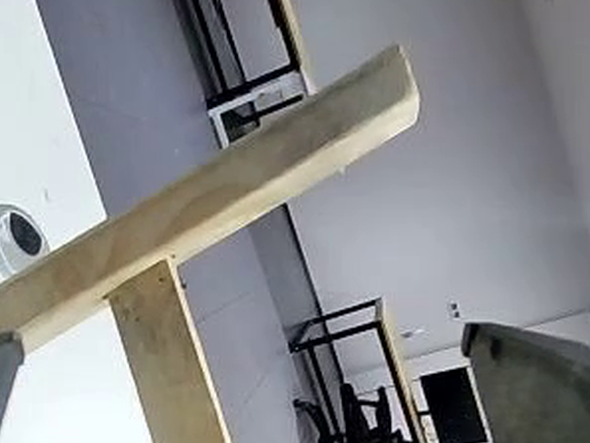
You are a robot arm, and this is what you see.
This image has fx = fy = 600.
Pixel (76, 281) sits 16.0 cm from the camera.
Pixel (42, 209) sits 34.1 cm from the camera.
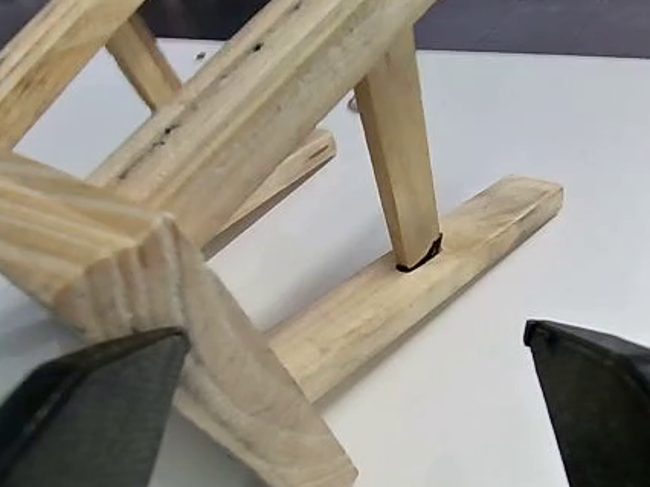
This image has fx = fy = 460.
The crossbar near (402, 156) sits 18.8 cm from the camera.
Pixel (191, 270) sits 10.6 cm from the camera.
